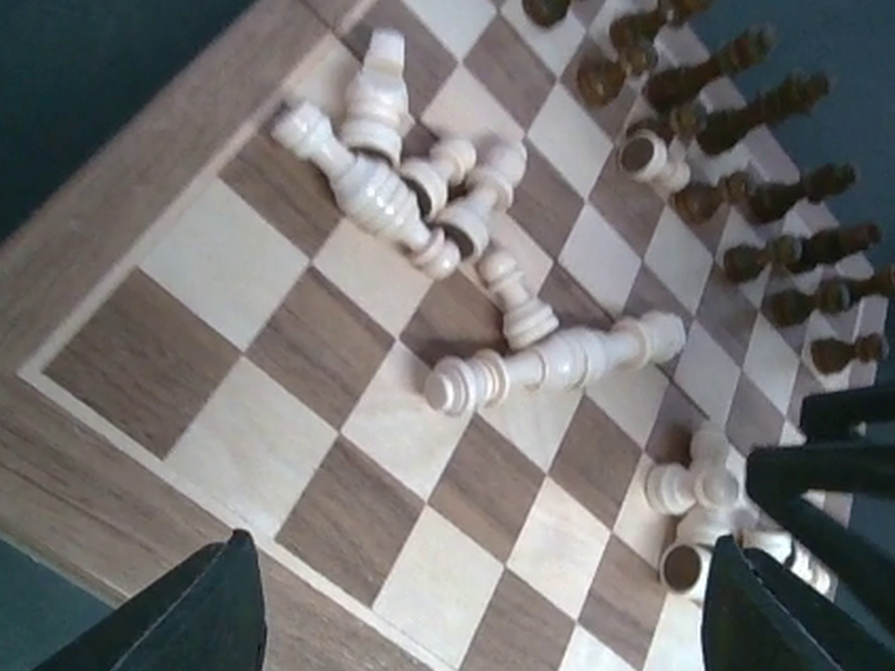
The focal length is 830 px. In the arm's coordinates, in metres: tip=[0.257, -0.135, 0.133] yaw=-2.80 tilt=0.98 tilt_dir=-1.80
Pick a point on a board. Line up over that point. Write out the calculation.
Board: pixel (231, 360)
Going straight down, the gripper lands at: (178, 584)
Gap right in the image ~ 0.005 m
Gap up in the image ~ 0.048 m
Image right, in the arm's axes = (cos(yaw), sin(yaw)) = (cos(-2.80), sin(-2.80)) = (-0.942, -0.335)
Image up, in the arm's axes = (-sin(yaw), cos(yaw)) = (0.335, -0.942)
Move = gap right * image right + gap up * image up = 0.005 * (-0.942, -0.335) + 0.048 * (0.335, -0.942) = (0.011, -0.047) m
Target = tip + move = (0.257, -0.135) + (0.011, -0.047) = (0.268, -0.182) m
Distance to move = sqrt(0.011**2 + (-0.047)**2) = 0.048 m
Lined up before moving (within 0.02 m)? 0.048 >= 0.02, so no
